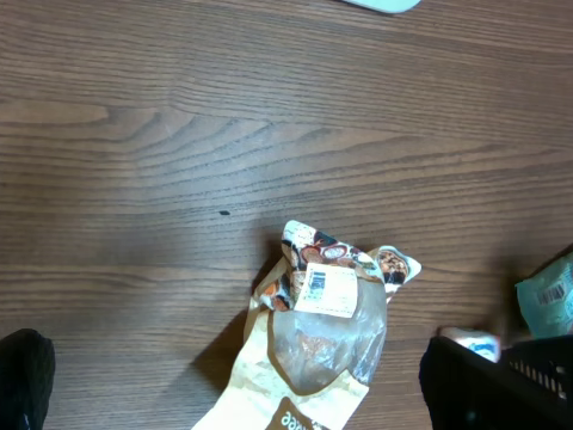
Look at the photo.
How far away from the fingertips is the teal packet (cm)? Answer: 41.9 cm
